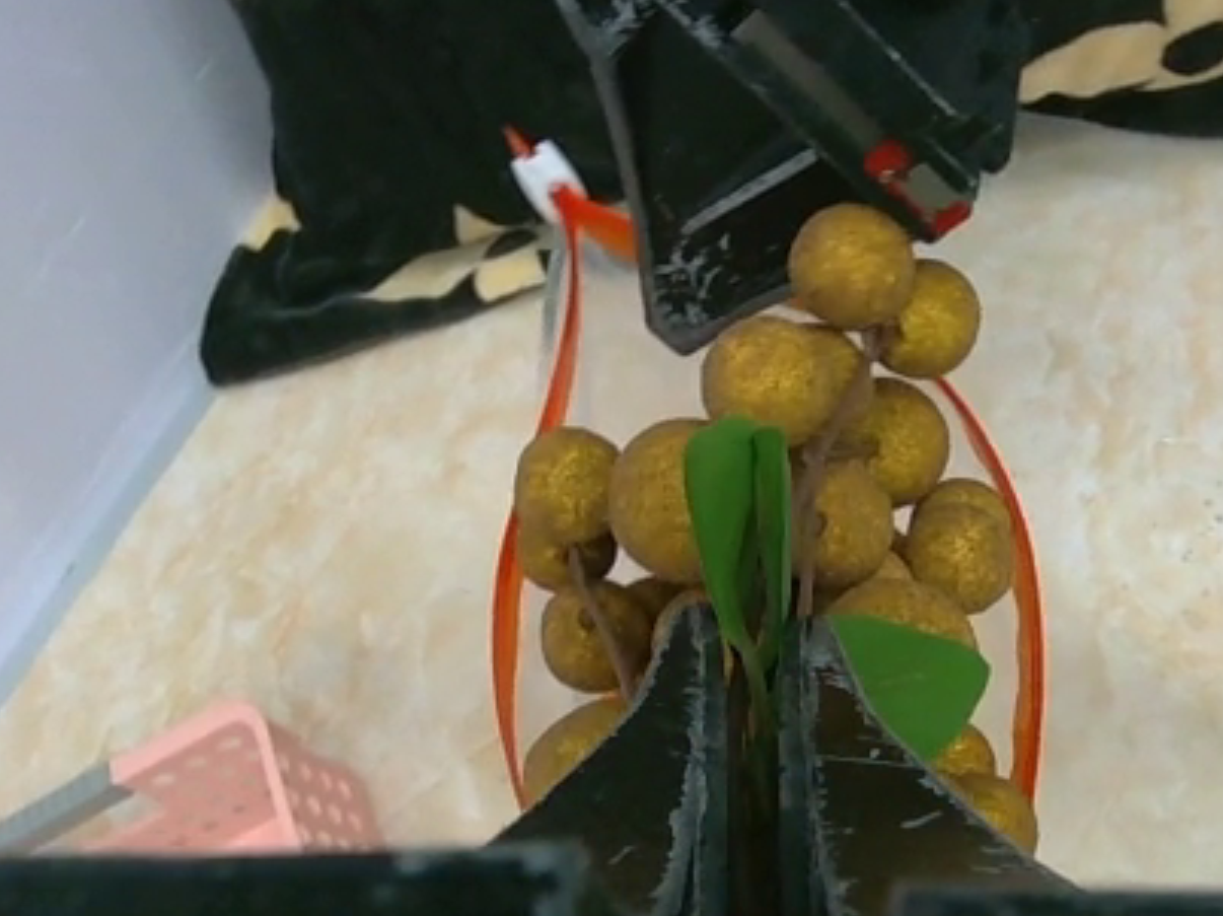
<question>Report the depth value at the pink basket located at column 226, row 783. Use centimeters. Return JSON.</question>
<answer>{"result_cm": 47.5}</answer>
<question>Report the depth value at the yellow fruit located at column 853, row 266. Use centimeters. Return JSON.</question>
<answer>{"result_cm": 19.3}</answer>
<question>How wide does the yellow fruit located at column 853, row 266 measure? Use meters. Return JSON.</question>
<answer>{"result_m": 0.021}</answer>
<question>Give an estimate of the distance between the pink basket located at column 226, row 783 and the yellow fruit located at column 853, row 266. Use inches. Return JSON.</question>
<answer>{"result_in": 15.5}</answer>
